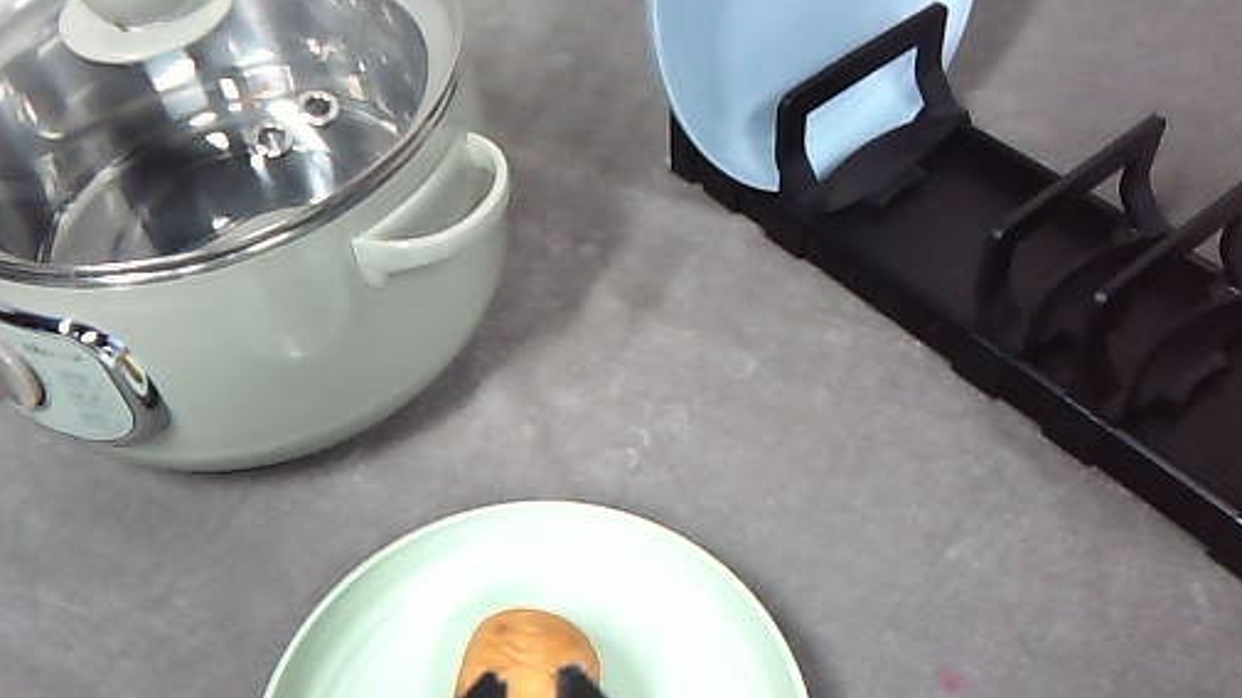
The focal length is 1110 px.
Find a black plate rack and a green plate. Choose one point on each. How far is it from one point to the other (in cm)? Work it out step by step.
Black plate rack: pixel (940, 188), depth ≈ 55.8 cm
Green plate: pixel (699, 667), depth ≈ 42.3 cm
Offset across the image ≈ 25.5 cm
Depth offset = 55.8 − 42.3 = 13.5 cm
Straight-line distance = √(offset across the image² + depth offset²) = √(25.5² + 13.5²) = 28.9 cm
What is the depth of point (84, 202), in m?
0.53
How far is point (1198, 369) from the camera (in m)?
0.47
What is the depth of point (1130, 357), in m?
0.47
